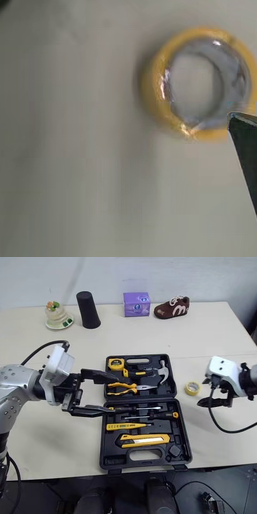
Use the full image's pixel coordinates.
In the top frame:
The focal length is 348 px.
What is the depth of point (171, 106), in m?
0.138
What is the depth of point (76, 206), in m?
0.142
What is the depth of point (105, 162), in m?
0.146
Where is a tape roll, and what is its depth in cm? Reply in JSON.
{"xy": [153, 93], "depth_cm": 13.7}
